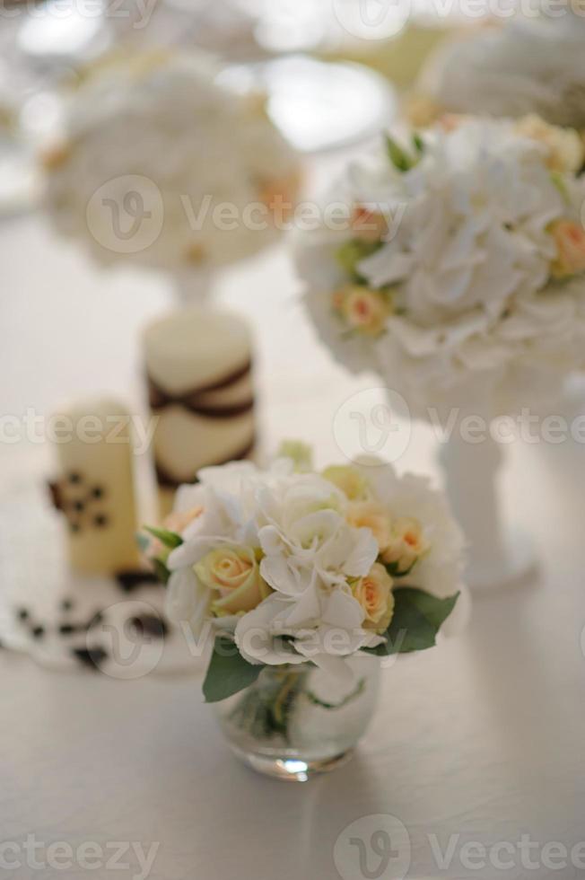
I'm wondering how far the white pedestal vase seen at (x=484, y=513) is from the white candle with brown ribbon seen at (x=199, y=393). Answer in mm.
208 millimetres
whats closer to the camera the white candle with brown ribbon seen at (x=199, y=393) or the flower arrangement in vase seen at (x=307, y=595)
the flower arrangement in vase
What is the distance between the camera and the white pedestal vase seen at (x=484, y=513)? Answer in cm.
114.3 centimetres
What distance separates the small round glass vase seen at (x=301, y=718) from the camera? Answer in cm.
96.5 centimetres
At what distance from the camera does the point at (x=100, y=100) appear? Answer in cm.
132.7 centimetres
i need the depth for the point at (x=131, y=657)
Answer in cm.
109.7 centimetres
